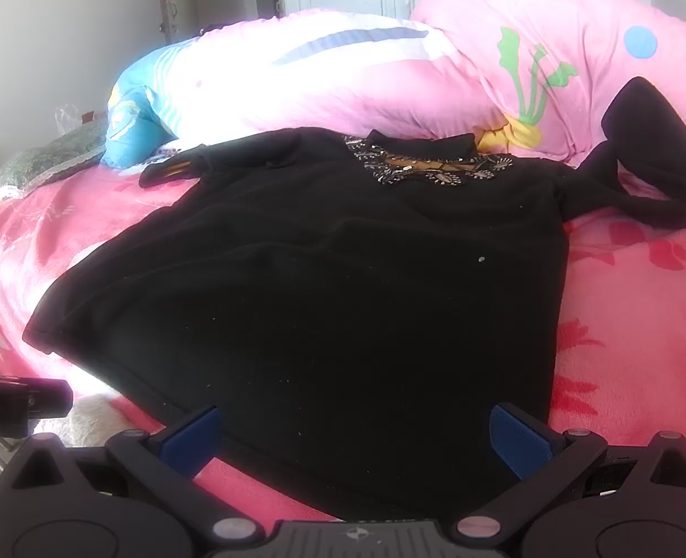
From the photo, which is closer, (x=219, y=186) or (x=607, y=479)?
(x=607, y=479)

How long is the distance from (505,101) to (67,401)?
23.89 inches

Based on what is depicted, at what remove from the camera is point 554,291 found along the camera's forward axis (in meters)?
0.232

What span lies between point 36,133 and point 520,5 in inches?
73.44

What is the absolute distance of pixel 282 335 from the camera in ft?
0.840

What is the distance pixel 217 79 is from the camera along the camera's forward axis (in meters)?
0.666

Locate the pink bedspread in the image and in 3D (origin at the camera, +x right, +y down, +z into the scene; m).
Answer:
(685, 341), at (0.229, 0.037, 0.207)

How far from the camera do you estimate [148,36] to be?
1897 millimetres

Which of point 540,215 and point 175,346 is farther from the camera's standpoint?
point 540,215

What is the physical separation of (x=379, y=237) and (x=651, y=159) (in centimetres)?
33.5

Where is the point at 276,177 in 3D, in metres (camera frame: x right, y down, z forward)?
(-0.088, -0.134, 0.537)

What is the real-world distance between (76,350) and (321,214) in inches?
9.91

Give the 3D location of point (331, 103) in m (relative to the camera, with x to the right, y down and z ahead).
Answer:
(-0.019, -0.271, 0.603)

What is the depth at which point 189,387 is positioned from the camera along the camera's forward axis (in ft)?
0.822

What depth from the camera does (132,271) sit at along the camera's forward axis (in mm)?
344

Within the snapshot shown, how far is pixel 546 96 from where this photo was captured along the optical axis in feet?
1.620

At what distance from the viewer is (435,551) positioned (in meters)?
0.048

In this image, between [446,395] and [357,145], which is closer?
[446,395]
